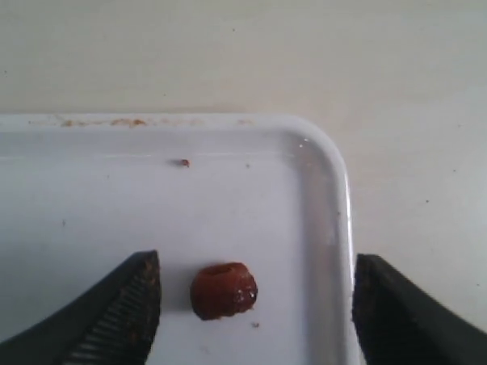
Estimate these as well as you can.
In this image, is the tray located at column 98, row 187 less than 10 centimetres from the tips of the fingers? Return a boolean. True
